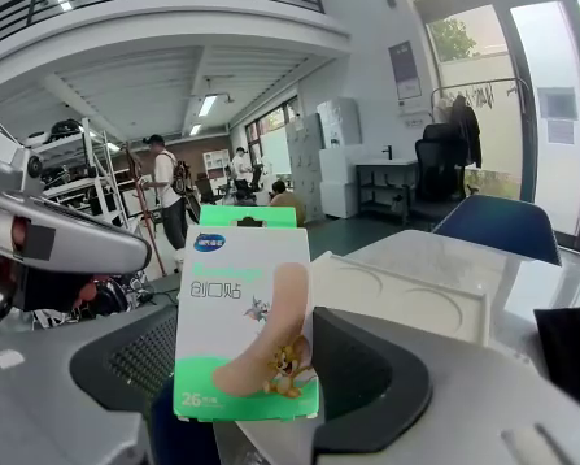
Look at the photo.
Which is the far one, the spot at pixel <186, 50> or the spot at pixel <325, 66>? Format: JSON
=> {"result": "spot at pixel <325, 66>"}
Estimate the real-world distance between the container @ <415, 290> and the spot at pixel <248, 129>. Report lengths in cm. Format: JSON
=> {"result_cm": 537}
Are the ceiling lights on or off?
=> The ceiling lights are on.
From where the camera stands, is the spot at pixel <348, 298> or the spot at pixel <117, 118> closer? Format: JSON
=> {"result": "spot at pixel <348, 298>"}
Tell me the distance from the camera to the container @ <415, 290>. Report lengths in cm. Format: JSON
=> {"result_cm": 24}
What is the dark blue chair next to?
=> The dark blue chair is next to the white table.
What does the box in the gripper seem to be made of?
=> It seems to be made of thin printed cardboard.
